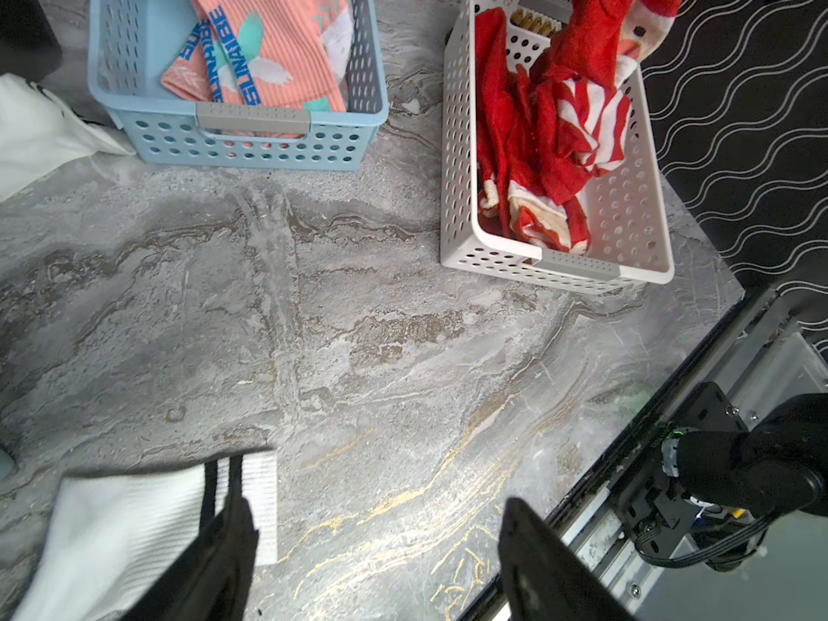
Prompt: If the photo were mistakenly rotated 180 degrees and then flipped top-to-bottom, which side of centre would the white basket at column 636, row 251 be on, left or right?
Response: Left

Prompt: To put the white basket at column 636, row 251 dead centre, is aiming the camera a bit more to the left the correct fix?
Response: No

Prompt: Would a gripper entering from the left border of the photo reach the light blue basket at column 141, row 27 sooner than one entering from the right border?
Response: Yes

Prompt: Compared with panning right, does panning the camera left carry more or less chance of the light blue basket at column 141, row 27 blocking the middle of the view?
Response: More

